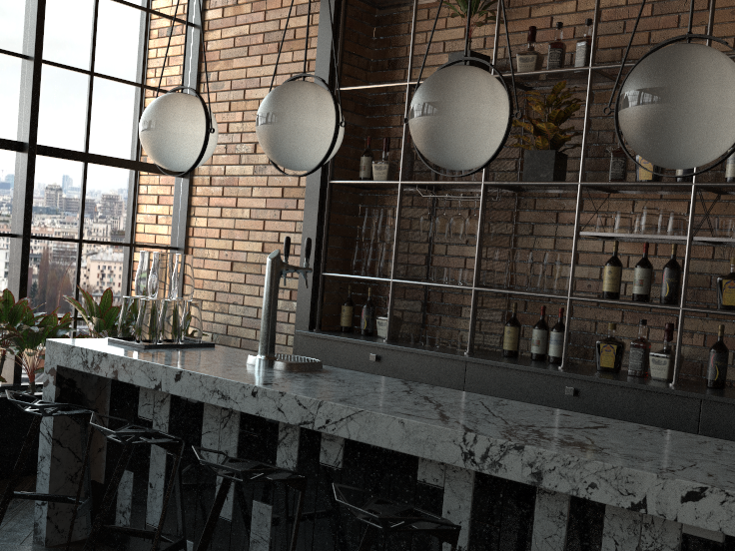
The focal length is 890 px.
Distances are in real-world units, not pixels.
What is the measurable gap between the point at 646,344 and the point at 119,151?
3.59 m

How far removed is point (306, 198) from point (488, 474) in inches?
126

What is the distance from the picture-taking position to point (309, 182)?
5.54 metres

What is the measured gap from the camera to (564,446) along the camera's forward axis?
2.37m

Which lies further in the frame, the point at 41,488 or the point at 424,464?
the point at 41,488

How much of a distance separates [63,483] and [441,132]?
2.33 m

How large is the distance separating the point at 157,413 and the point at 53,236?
2.34m

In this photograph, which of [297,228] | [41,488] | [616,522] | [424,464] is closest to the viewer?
[616,522]

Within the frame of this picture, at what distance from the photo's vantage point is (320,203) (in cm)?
549

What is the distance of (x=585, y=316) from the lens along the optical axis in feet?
15.6

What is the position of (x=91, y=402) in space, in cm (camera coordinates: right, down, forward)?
(-123, 57, 393)

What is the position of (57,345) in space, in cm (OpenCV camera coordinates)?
(-133, 30, 379)

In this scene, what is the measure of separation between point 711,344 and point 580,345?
27.4 inches

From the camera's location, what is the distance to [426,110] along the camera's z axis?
111 inches

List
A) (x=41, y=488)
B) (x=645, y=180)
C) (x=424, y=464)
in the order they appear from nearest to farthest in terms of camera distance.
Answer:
(x=424, y=464)
(x=41, y=488)
(x=645, y=180)

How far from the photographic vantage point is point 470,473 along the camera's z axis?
8.80 ft

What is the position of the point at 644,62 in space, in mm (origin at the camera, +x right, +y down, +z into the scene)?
(749, -576, 2424)

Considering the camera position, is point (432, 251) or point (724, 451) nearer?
point (724, 451)

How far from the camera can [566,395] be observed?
14.1 feet

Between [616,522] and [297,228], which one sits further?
[297,228]

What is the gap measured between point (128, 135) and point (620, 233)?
10.9ft

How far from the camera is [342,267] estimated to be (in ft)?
18.8

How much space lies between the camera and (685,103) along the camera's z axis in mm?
2309
